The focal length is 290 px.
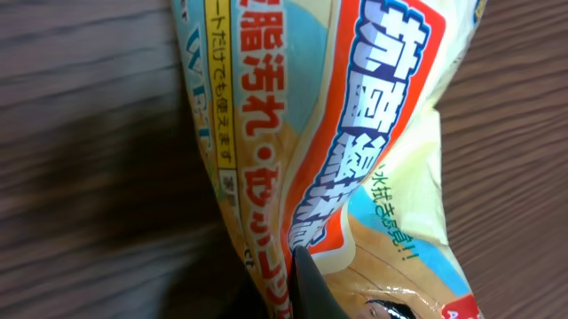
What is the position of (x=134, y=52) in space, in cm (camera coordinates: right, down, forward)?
(-4.9, -3.5, 9.6)

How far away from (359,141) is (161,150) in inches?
2.68

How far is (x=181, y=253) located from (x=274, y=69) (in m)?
0.080

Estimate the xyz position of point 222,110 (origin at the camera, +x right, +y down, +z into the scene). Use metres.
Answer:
(-0.015, -0.012, 0.072)

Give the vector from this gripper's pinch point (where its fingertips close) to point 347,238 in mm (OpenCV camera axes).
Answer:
(27, -2, 22)

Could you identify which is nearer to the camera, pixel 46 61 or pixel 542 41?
pixel 46 61

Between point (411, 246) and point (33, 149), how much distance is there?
0.476 ft

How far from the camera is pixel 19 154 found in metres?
0.089

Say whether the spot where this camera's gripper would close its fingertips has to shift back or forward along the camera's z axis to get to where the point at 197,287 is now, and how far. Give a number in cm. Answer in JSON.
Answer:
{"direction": "forward", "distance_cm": 1.9}

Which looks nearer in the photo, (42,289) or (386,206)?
(42,289)

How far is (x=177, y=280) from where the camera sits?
0.111 m

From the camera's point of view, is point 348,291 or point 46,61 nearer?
point 46,61

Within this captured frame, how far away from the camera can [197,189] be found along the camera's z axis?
10.9cm

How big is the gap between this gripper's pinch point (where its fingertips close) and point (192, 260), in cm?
3.9

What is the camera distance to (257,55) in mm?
69

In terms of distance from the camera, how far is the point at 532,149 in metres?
0.176

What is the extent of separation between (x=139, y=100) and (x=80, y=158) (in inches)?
1.06

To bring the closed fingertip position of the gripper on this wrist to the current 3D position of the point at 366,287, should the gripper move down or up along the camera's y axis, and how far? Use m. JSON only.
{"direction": "down", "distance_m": 0.019}

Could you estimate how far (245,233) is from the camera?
0.072 m

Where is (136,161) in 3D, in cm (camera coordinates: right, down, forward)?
(-5.1, 0.1, 10.0)

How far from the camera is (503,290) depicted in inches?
7.25

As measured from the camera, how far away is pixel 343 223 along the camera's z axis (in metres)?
0.115

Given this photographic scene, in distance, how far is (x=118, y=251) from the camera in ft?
0.335

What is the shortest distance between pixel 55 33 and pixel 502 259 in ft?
0.822

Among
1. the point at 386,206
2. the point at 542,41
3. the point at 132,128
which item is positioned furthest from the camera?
the point at 542,41

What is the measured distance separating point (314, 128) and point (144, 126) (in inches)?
2.41

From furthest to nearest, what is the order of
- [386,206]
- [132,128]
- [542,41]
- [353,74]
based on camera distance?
[542,41] > [386,206] > [132,128] > [353,74]
